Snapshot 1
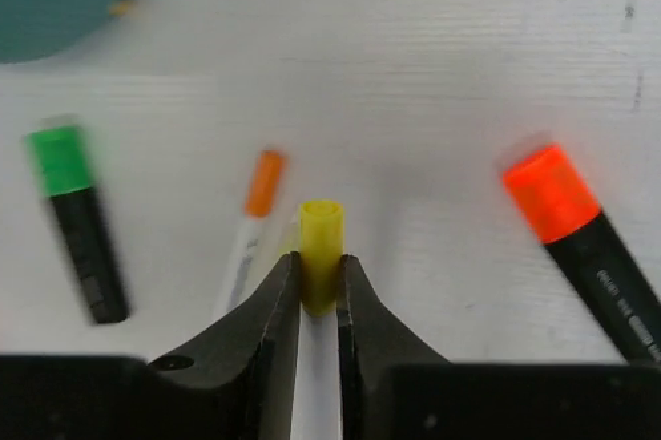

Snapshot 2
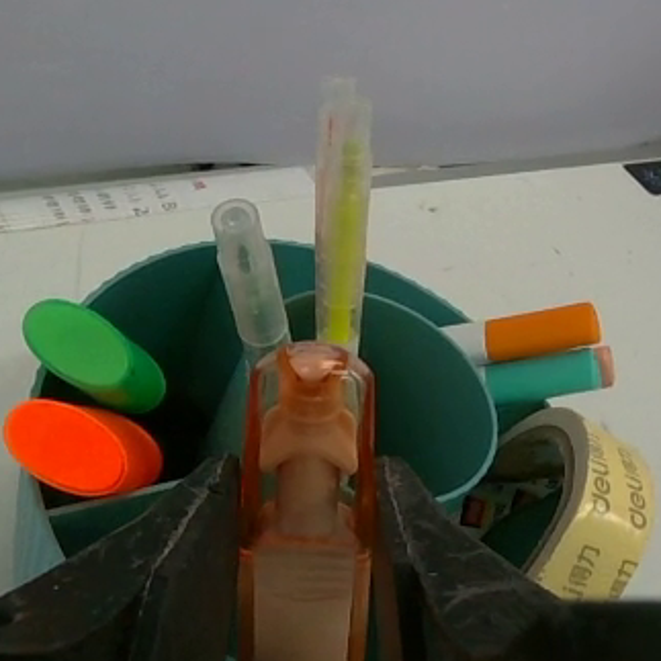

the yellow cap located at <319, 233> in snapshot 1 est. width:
0.4 inches
